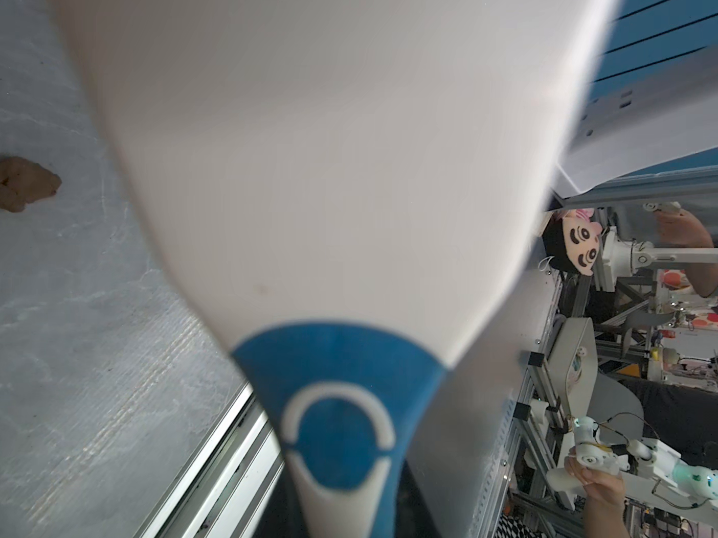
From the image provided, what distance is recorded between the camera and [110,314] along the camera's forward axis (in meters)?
0.20

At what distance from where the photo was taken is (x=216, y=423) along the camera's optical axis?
247 mm

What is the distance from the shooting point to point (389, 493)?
0.193ft

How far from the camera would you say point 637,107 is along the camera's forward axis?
272 mm

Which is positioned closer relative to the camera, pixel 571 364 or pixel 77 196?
pixel 77 196

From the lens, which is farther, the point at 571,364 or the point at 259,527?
the point at 571,364

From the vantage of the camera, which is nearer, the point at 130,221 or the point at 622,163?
the point at 130,221

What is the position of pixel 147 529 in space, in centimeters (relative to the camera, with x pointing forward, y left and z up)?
(21.7, 13.6, -15.7)

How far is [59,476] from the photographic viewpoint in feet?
0.60

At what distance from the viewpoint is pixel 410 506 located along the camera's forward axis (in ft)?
0.23

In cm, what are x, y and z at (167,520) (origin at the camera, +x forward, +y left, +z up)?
(22.6, 12.9, -15.8)

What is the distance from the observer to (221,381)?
0.25 m

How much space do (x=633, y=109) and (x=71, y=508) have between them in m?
0.46

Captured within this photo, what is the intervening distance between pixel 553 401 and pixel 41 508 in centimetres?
87.4

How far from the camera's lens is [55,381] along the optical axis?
0.594ft

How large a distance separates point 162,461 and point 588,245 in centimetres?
77.5

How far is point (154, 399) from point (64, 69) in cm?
18.5

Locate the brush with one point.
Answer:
[335, 179]
